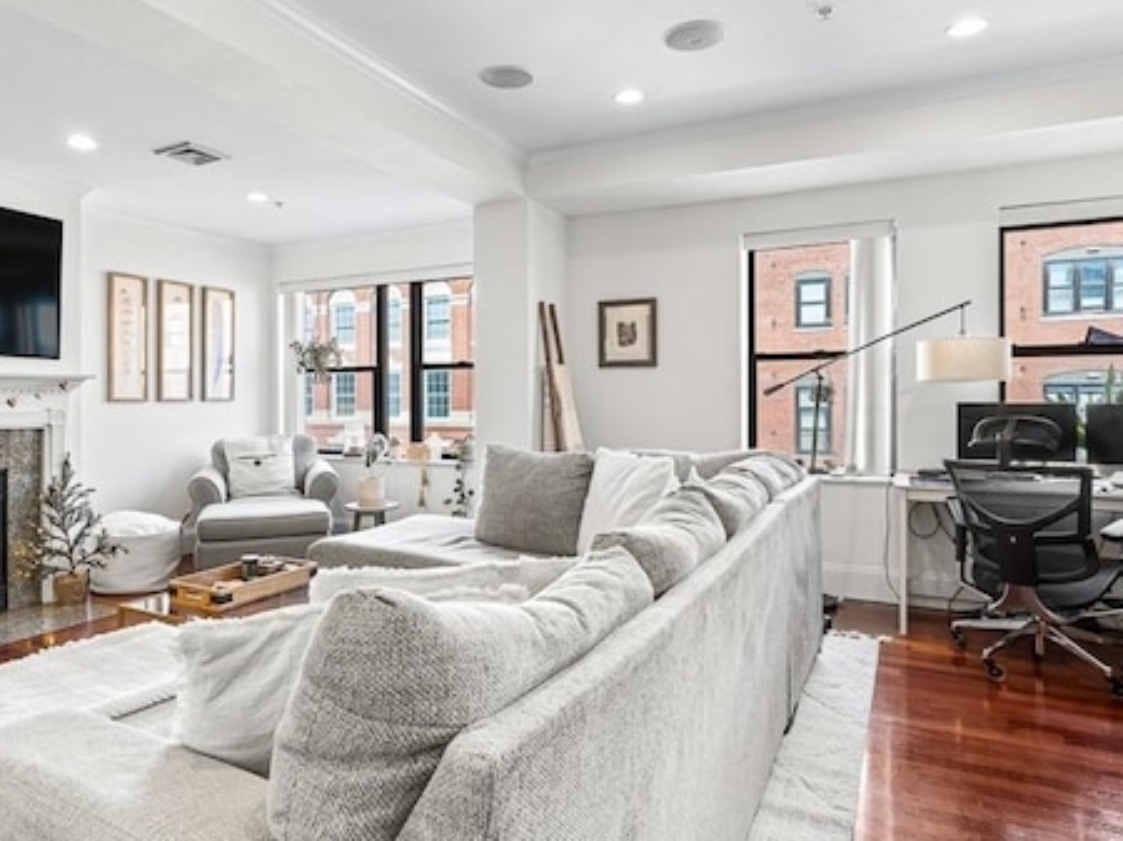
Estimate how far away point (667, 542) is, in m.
1.64
